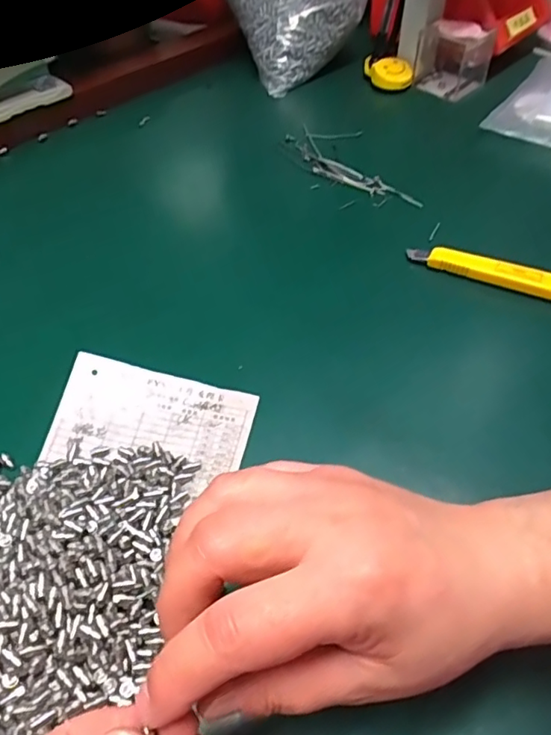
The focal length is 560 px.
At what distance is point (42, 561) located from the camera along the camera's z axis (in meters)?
0.255

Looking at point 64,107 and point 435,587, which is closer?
point 435,587

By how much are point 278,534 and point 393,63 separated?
577 mm

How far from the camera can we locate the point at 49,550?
259mm

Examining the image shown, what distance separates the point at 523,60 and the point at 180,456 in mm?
638

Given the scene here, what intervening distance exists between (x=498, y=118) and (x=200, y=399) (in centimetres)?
42.5

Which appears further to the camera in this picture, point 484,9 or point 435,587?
point 484,9

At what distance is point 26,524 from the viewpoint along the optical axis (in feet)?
0.893

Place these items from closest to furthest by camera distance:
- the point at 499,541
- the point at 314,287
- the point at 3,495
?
the point at 499,541 → the point at 3,495 → the point at 314,287

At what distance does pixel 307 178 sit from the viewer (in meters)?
0.496

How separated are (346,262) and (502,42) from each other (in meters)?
0.340

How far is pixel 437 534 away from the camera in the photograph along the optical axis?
0.191m

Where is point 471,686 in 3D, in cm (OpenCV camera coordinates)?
(8.0, 13.0, 23.0)

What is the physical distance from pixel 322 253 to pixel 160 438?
0.231 meters

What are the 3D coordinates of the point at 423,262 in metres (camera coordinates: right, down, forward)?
(0.107, -0.076, 0.408)

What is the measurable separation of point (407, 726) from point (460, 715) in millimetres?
22

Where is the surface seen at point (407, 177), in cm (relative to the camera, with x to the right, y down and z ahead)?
(14.9, -21.5, 63.6)

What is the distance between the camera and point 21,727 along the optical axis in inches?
8.61

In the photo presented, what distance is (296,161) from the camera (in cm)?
51.5

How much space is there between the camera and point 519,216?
535 millimetres

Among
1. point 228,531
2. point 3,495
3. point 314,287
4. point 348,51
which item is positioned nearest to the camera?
point 228,531

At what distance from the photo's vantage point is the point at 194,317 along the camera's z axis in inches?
19.78
